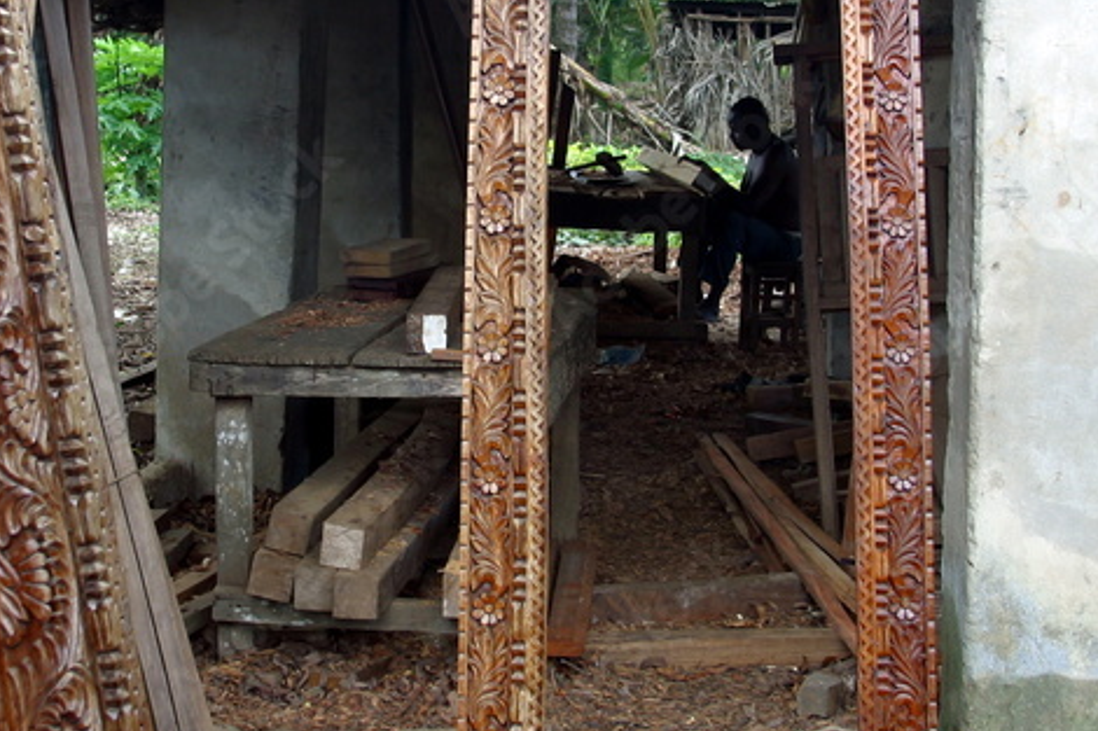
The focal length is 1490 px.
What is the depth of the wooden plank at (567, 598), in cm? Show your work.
Opposite edges: (576, 539), (566, 659)
Real size ≈ 41.6 cm
Size in pixels = √((576 - 566)² + (659 - 539)²) = 120 px
Distance = focal length × real size / size in pixels = 1490 × 41.6 / 120 = 516.5 cm
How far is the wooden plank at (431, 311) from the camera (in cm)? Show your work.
Opposite edges: (439, 266), (437, 357)
Real size ≈ 31.3 cm
Size in pixels = √((439 - 437)² + (357 - 266)²) = 91 px
Distance = focal length × real size / size in pixels = 1490 × 31.3 / 91 = 512.5 cm
